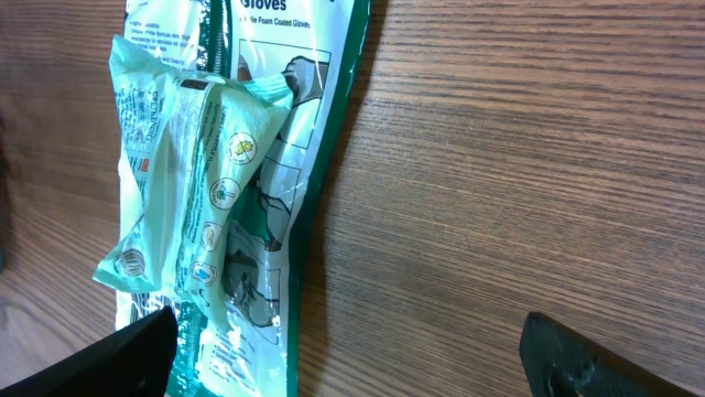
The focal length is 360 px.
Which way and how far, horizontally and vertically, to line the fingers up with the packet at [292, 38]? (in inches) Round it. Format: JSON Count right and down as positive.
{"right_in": -1, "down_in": -3}
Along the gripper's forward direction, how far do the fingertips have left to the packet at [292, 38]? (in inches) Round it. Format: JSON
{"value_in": 3}
